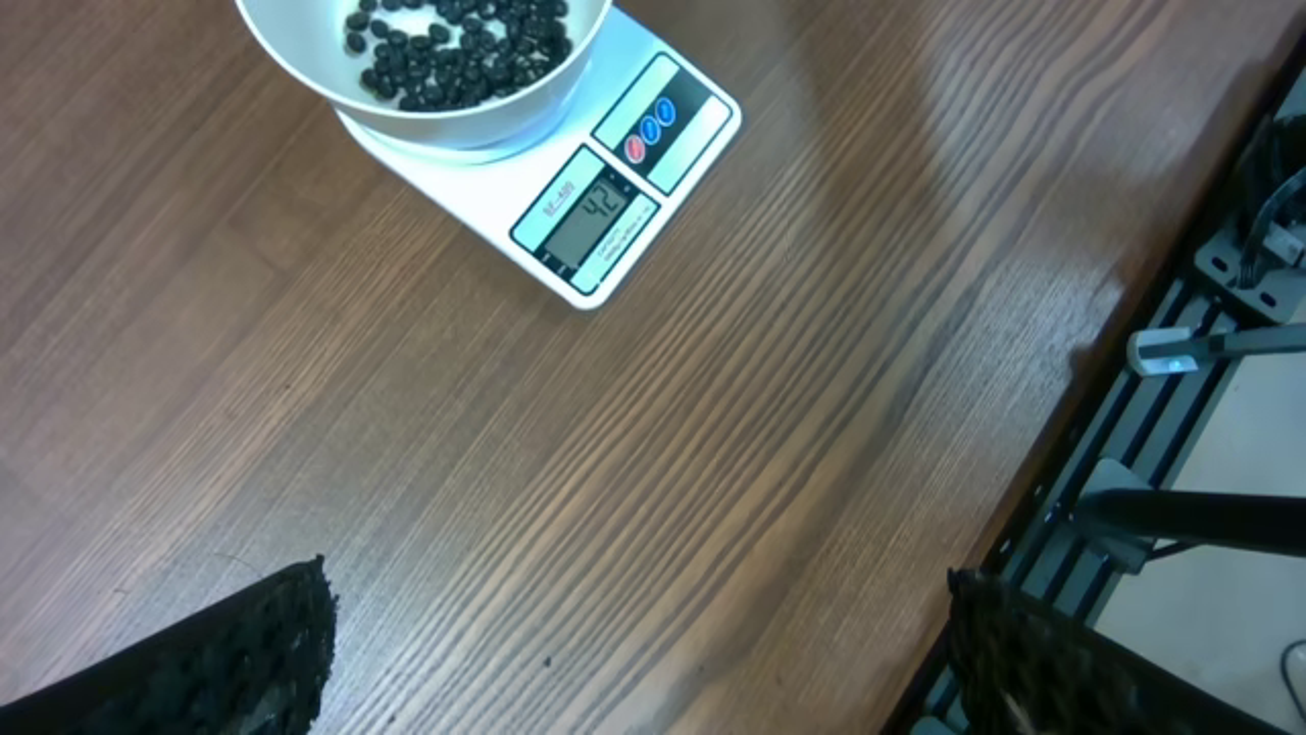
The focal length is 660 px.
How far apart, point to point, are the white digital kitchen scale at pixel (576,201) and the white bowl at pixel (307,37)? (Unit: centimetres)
14.6 centimeters

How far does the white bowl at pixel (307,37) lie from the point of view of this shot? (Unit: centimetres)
30.8 centimeters

